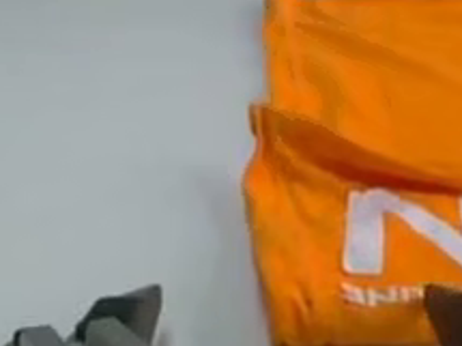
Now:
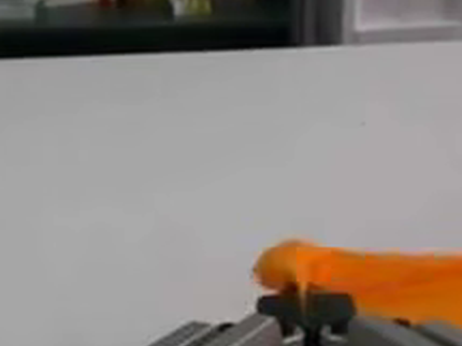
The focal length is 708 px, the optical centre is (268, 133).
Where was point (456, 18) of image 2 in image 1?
out of view
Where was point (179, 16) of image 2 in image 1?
out of view
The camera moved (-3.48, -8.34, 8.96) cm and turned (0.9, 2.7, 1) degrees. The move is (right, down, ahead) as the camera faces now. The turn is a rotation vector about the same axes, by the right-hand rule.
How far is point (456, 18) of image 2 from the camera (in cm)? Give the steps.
In image 1: out of view, so can't triangulate
Estimated depth ≈ 154.6 cm
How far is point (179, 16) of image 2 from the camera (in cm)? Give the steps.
In image 1: out of view, so can't triangulate
Estimated depth ≈ 155.0 cm
